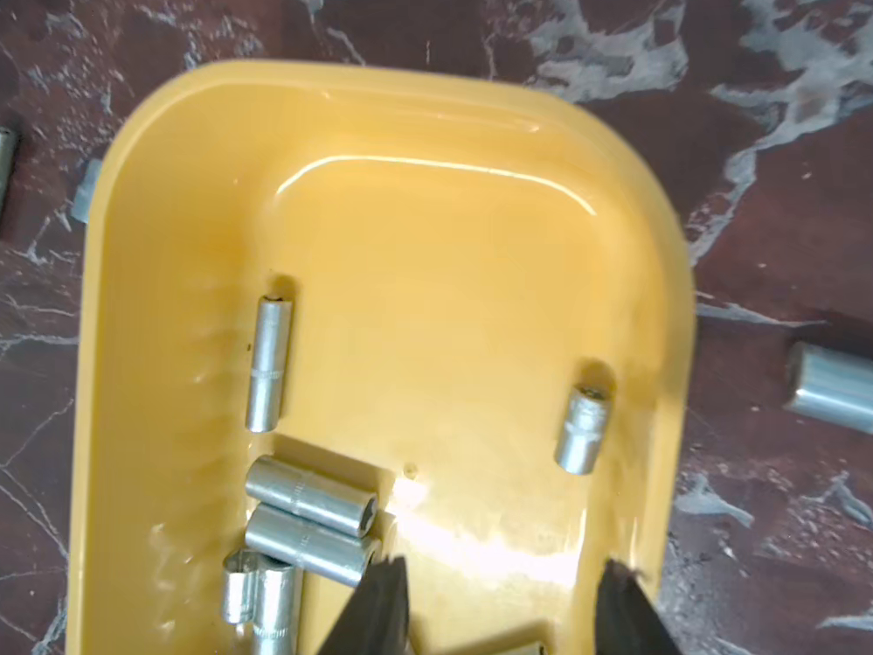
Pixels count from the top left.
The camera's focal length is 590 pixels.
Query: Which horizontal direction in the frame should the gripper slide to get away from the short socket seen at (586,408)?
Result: left
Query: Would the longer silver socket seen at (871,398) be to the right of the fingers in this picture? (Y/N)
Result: Y
